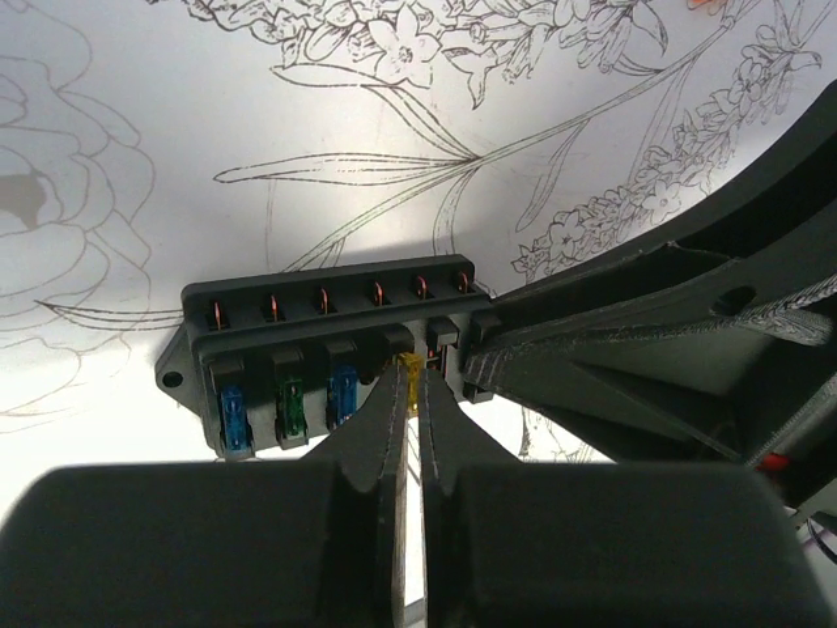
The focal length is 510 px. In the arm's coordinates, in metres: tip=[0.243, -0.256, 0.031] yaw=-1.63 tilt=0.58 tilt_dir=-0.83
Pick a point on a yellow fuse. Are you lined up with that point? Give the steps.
Yellow fuse: pixel (411, 360)
Spot straight below the gripper: (359, 325)
Offset right in the picture ≈ 0.005 m
Offset up in the picture ≈ 0.003 m
Picture right, in the arm's axes = (cos(yaw), sin(yaw)) = (cos(-1.63), sin(-1.63)) = (-0.059, -0.998)
Picture up, in the arm's axes = (-sin(yaw), cos(yaw)) = (0.998, -0.059)
Move = offset right · picture right + offset up · picture up = 0.005 · (-0.059, -0.998) + 0.003 · (0.998, -0.059) = (0.003, -0.005) m
Target = tip + move = (0.243, -0.256) + (0.003, -0.005) = (0.246, -0.261) m
Distance to move = √(0.003² + (-0.005)²) = 0.006 m
Lined up (within 0.02 m)? 0.006 < 0.02, so yes
